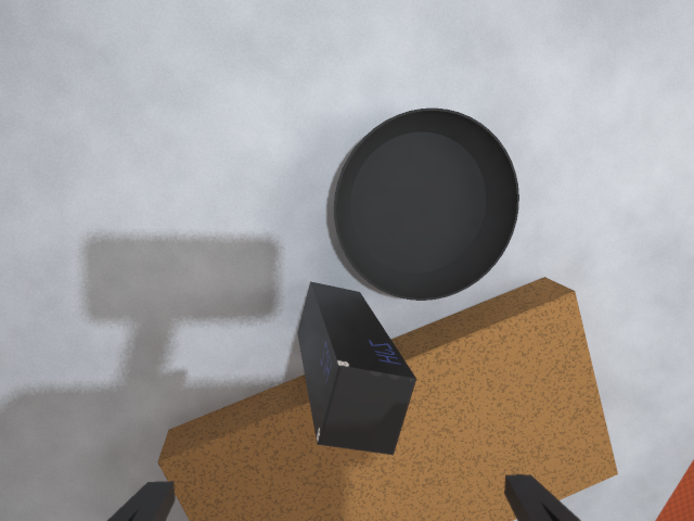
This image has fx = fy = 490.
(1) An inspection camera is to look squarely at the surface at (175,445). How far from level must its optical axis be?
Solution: 0 degrees
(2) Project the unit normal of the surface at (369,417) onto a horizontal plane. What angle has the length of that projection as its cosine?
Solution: 90 degrees
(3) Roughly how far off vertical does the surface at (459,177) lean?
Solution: 90 degrees
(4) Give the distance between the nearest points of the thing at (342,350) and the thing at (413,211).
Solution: 0.3 inches
